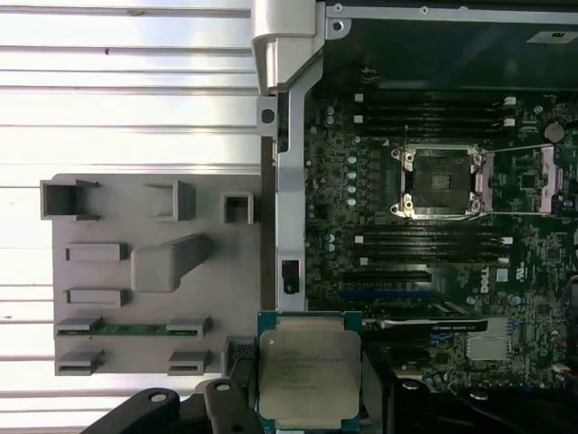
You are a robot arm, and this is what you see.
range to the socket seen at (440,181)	35.8 centimeters
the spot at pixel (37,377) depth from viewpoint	37.6 centimeters
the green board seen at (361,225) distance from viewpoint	35.8 centimeters
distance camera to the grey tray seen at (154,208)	36.5 centimeters
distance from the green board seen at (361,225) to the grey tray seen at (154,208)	21.1 centimeters
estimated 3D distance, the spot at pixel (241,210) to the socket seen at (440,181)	20.2 centimeters
